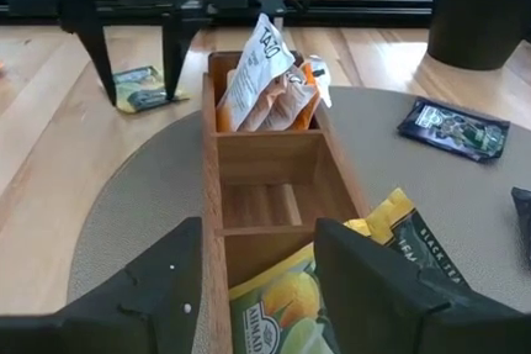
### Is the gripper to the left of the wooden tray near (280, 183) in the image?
Yep

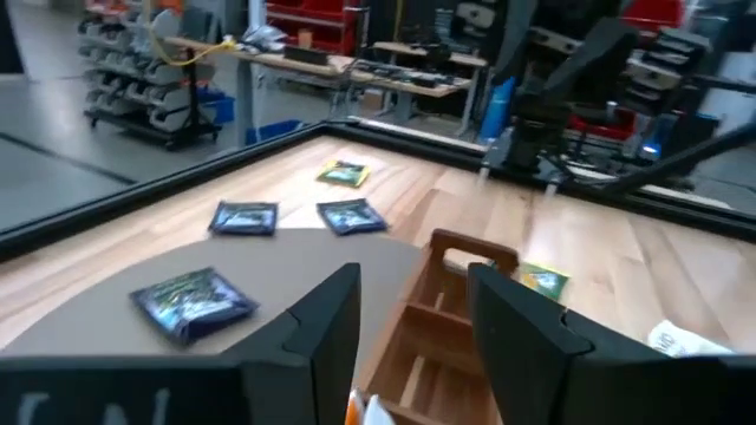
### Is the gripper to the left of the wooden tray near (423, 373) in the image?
Yep

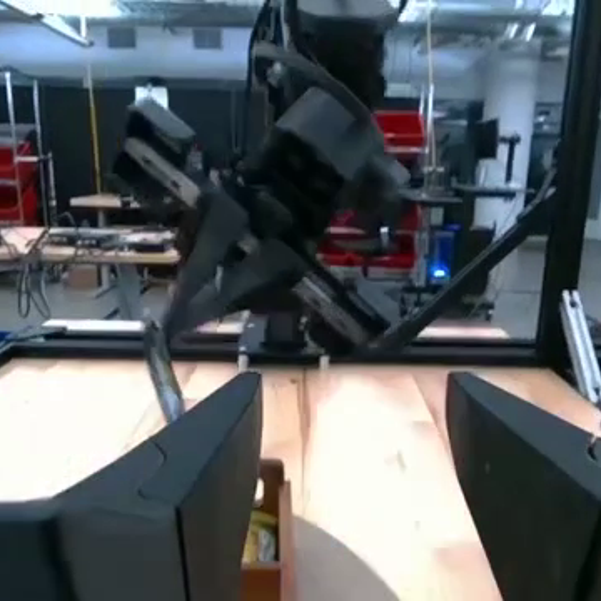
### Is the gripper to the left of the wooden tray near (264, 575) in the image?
Nope

